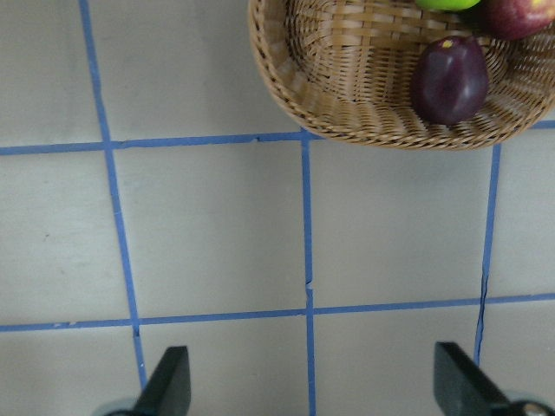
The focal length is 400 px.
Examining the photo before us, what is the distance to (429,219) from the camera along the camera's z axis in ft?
1.716

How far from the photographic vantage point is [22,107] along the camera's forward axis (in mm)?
464

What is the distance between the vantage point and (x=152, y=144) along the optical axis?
48.2 centimetres

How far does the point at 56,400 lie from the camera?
0.577 meters

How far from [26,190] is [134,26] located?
238 mm

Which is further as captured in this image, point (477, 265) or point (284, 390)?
point (284, 390)

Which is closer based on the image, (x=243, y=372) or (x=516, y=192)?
(x=516, y=192)

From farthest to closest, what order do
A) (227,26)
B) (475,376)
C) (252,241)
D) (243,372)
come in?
(243,372) → (252,241) → (227,26) → (475,376)

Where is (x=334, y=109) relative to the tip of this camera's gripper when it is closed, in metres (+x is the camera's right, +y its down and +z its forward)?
(0.049, -0.168, 0.284)

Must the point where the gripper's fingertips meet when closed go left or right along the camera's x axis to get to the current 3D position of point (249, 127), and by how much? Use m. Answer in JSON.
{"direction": "left", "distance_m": 0.047}

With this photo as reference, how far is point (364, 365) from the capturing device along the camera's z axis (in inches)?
22.91

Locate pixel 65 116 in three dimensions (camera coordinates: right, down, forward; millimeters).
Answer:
(-249, -109, 469)

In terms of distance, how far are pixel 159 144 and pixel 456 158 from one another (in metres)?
0.365

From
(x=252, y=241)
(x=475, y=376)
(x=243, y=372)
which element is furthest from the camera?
(x=243, y=372)

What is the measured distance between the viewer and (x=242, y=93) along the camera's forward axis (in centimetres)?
46.9

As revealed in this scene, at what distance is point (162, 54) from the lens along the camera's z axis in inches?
17.90

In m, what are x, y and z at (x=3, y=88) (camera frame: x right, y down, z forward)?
(-0.315, -0.138, 0.458)

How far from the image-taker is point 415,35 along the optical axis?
0.445m

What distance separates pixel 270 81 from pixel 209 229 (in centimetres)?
20.5

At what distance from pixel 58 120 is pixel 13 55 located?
82mm

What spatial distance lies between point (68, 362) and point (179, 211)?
0.908ft

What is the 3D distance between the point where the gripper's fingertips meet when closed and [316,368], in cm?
45.5

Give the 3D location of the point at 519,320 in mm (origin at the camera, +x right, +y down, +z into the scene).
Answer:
(342, 158, 571)

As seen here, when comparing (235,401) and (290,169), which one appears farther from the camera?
(235,401)

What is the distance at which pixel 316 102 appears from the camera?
1.447 feet

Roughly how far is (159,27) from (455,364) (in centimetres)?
44.8

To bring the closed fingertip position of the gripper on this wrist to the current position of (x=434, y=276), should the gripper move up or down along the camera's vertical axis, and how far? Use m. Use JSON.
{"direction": "down", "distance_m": 0.034}
